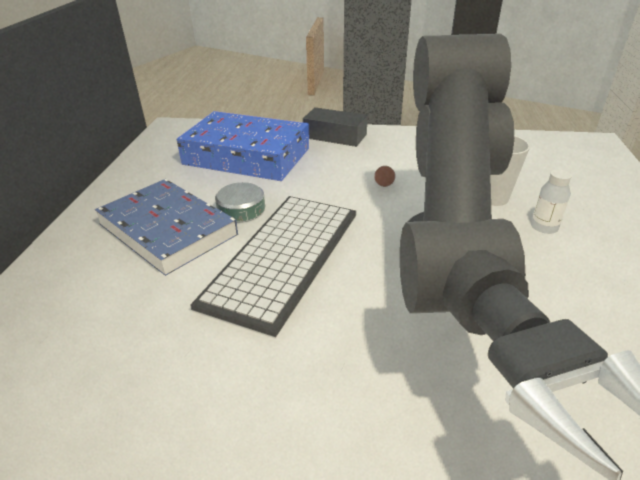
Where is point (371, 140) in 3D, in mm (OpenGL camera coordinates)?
(115, 222, -1082)

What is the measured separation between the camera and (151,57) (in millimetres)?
4197

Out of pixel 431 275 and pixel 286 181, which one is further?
pixel 286 181

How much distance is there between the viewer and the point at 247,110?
10.727ft

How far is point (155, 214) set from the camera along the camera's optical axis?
801 mm

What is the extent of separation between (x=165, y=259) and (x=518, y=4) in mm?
3153

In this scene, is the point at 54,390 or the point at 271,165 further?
the point at 271,165

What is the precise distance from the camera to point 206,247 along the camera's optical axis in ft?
2.51

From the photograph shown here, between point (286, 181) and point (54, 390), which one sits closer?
point (54, 390)

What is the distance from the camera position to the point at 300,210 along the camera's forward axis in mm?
828

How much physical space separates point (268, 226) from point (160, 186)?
0.23 m

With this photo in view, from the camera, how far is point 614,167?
0.96 meters

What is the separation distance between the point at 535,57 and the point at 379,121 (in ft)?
3.78

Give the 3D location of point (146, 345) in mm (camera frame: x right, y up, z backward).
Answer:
(-220, -134, -615)

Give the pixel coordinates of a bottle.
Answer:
(552, 202)

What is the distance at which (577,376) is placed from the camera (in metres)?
0.36

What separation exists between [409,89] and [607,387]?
3425mm

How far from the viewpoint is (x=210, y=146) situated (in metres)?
0.95

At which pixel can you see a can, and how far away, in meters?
[241, 201], 0.820 meters
